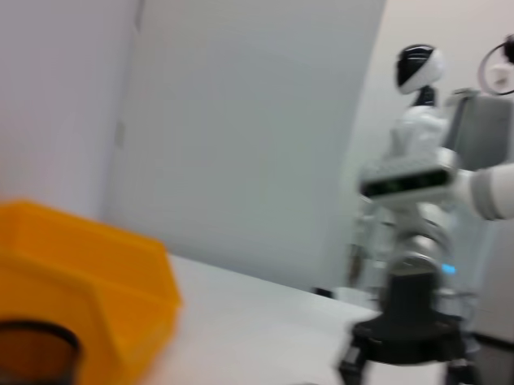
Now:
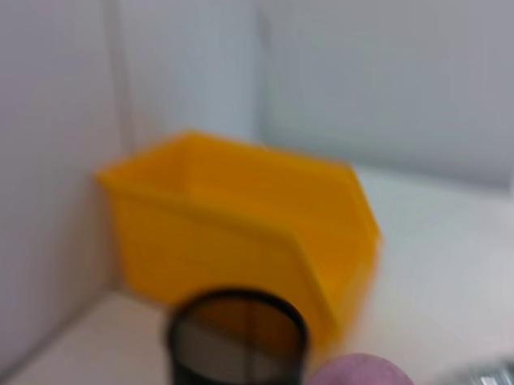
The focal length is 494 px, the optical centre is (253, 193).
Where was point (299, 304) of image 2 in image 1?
[89, 348]
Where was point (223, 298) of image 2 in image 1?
[12, 328]
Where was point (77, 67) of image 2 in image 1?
out of view
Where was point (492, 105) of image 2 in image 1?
[297, 214]
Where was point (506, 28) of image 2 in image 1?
[308, 156]
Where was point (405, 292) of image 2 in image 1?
[199, 358]
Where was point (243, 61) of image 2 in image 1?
[90, 149]
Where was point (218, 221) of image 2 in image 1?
[25, 269]
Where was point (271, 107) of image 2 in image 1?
[115, 195]
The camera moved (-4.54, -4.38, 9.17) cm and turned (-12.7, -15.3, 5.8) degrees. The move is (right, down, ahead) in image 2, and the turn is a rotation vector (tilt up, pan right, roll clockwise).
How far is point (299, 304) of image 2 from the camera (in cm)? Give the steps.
In image 1: (89, 348)
Lens distortion: small
With the camera's turn undone = (89, 348) rotated by (12.7, 15.3, -5.8) degrees = (240, 237)
Disparity in y = 237 − 304 = -67 px
Pixels from centre = 237 − 193 = 44 px
Depth = (focal length × move down − pixels from centre × move ahead) ÷ disparity = (494 × (-4.38) − 44 × 9.17) ÷ (-67) = (-2163.72 − 403.48) ÷ (-67) = -2567.2 ÷ (-67) = 38.3 cm
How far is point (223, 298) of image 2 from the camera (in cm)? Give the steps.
In image 1: (12, 328)
Lens distortion: small
With the camera's turn undone = (12, 328) rotated by (12.7, 15.3, -5.8) degrees = (173, 223)
Disparity in y = 223 − 298 = -75 px
Pixels from centre = 223 − 193 = 30 px
Depth = (focal length × move down − pixels from centre × move ahead) ÷ disparity = (494 × (-4.38) − 30 × 9.17) ÷ (-75) = (-2163.72 − 275.1) ÷ (-75) = -2438.82 ÷ (-75) = 32.5 cm
